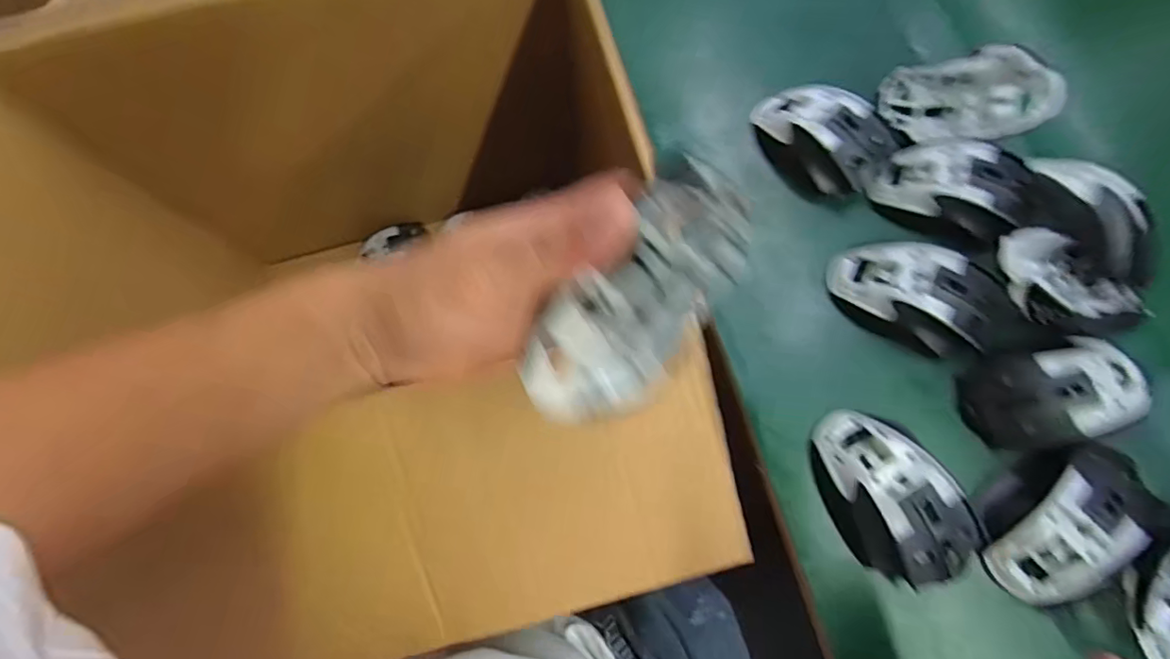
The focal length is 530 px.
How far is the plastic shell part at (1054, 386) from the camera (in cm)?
36.1
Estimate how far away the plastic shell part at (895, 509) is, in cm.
34.9
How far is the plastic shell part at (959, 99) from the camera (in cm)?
41.4
